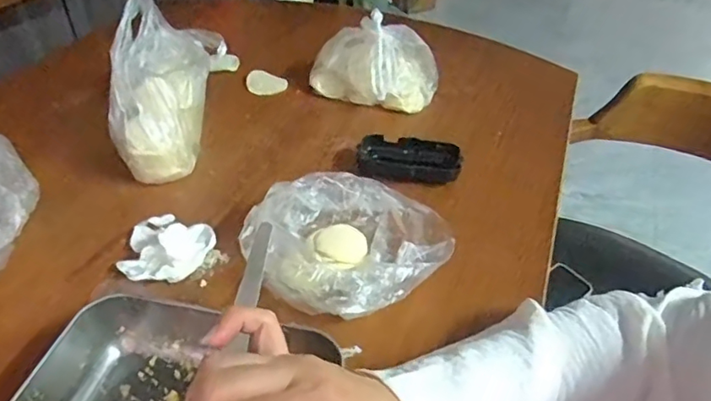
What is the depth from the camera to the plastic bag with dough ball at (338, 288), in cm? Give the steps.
Edge pixels: (238, 243), (454, 243)
Physical size across the line of sight ≈ 19.3 cm
Size in the image = 454 − 238 = 216 px
Focal length ≈ 540 px
Distance = focal length × physical size / size in the image = 540 × 19.3 / 216 = 48.2 cm
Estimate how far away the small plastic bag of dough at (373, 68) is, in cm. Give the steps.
Edge pixels: (309, 72), (438, 72)
Physical size across the line of sight ≈ 16.1 cm
Size in the image = 438 − 309 = 129 px
Distance = focal length × physical size / size in the image = 540 × 16.1 / 129 = 67.4 cm
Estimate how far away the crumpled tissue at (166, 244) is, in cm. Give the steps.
Edge pixels: (129, 245), (215, 245)
Physical size across the line of sight ≈ 7.6 cm
Size in the image = 215 − 129 = 86 px
Distance = focal length × physical size / size in the image = 540 × 7.6 / 86 = 47.7 cm
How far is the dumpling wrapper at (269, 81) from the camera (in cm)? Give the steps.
Edge pixels: (247, 75), (286, 90)
Physical size across the line of sight ≈ 5.6 cm
Size in the image = √((286 − 247)² + (90 − 75)²) = 42 px
Distance = focal length × physical size / size in the image = 540 × 5.6 / 42 = 72.0 cm
